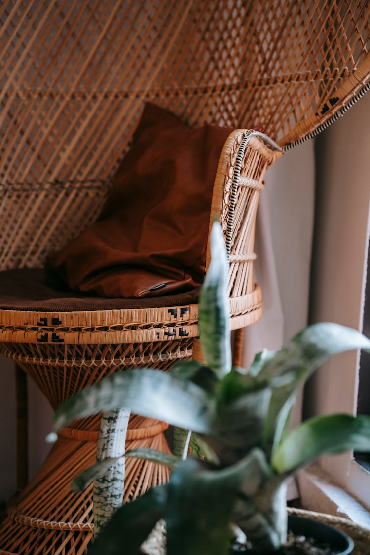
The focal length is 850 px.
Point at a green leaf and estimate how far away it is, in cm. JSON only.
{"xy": [142, 400], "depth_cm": 90.6}
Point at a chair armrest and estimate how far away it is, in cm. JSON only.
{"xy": [241, 201], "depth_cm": 148.5}
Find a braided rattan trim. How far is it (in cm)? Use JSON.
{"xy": [129, 433], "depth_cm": 156.5}
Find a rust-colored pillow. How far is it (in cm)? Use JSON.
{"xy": [151, 214], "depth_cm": 165.6}
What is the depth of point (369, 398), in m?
1.690
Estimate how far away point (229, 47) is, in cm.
189.1
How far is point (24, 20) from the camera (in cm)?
186.2
